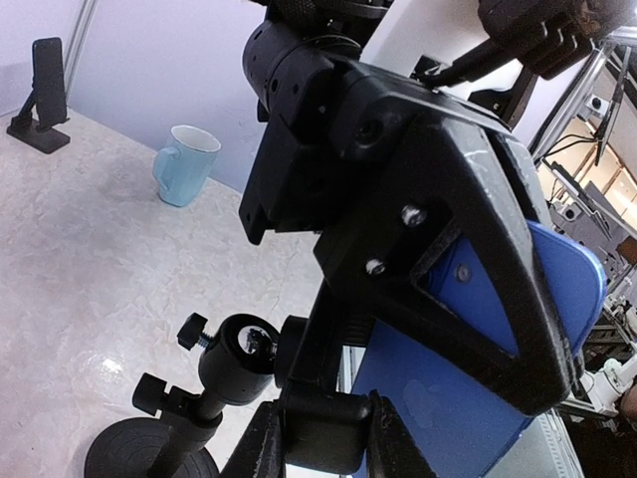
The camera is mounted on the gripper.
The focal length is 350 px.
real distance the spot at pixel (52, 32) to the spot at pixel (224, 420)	761 millimetres
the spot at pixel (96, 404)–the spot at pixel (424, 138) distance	321 millimetres
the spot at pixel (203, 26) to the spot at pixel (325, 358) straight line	692 millimetres
